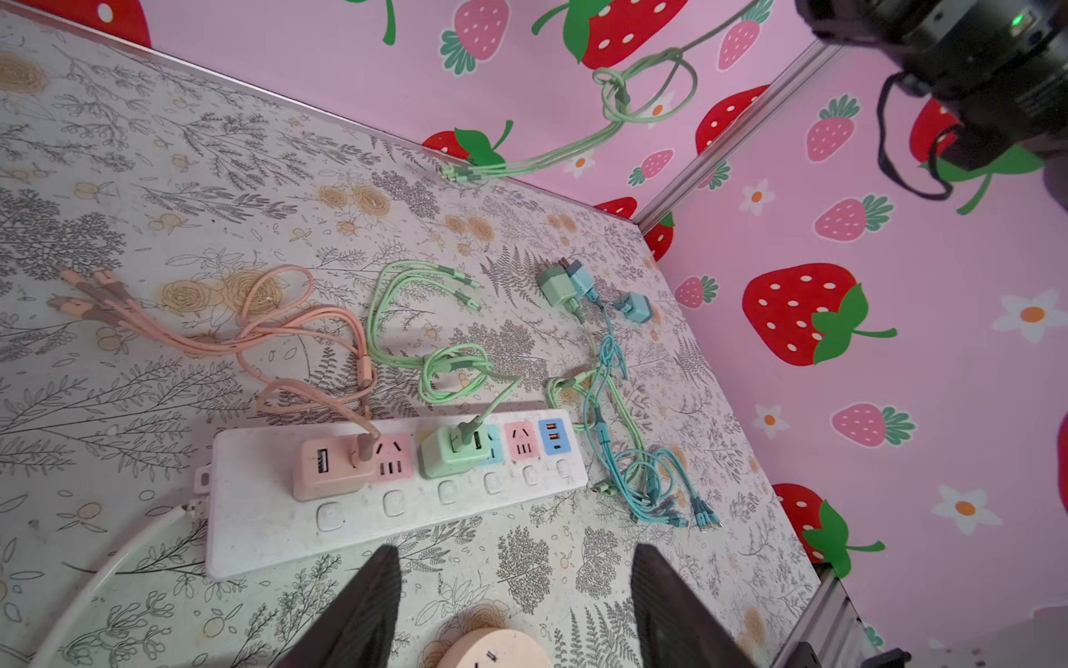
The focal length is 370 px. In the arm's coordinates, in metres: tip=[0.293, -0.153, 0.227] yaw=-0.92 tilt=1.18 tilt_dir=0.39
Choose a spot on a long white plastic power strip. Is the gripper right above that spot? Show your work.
Long white plastic power strip: at (265, 530)
Spot straight below the gripper: (333, 618)
Error right in the image ≈ -0.055 m
Error up in the image ≈ 0.038 m
Image right, in the arm's axes = (cos(yaw), sin(yaw)) = (cos(-0.92), sin(-0.92)) = (0.606, -0.796)
Image up, in the arm's axes = (-sin(yaw), cos(yaw)) = (0.796, 0.606)
Move = error right * image right + error up * image up = -0.055 * (0.606, -0.796) + 0.038 * (0.796, 0.606) = (-0.003, 0.067) m
Target = tip + move = (0.293, -0.153) + (-0.003, 0.067) = (0.290, -0.086) m
Length of the move = sqrt((-0.003)^2 + 0.067^2) = 0.067 m
Lined up (within 0.02 m)? 0.067 >= 0.02, so no
